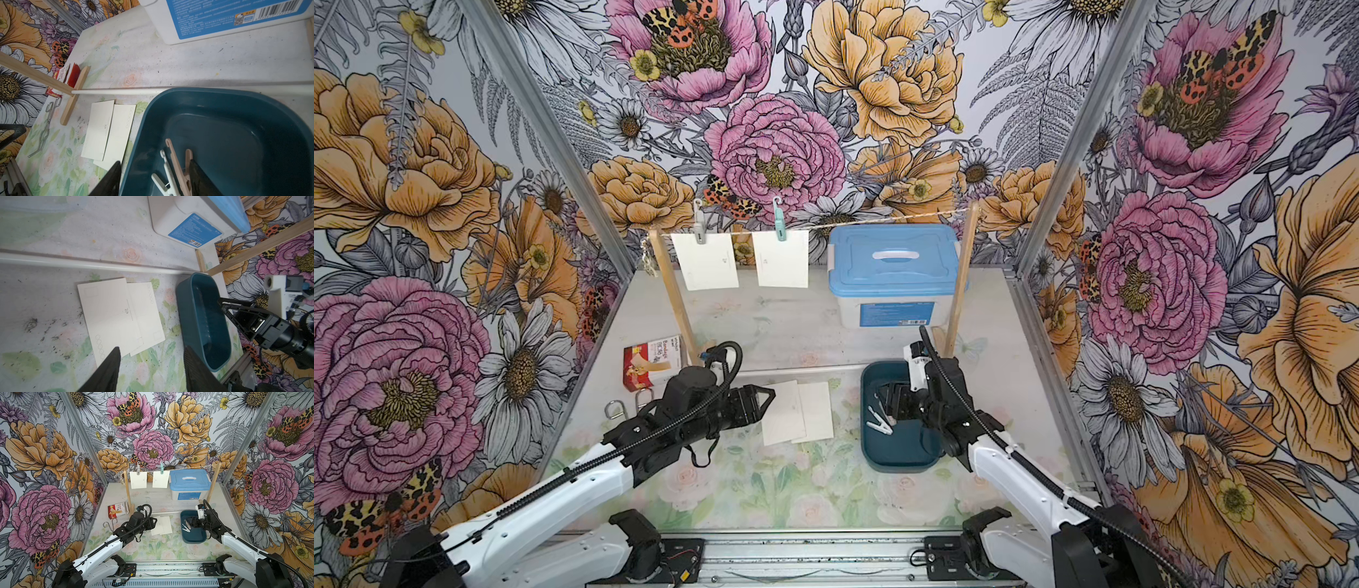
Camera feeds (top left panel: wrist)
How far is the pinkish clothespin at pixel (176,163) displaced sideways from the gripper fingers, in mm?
Right 32 millimeters.

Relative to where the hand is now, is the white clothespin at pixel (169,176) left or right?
Right.

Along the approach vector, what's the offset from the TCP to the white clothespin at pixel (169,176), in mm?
40 millimeters.

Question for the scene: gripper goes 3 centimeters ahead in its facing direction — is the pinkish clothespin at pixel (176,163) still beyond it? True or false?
True.

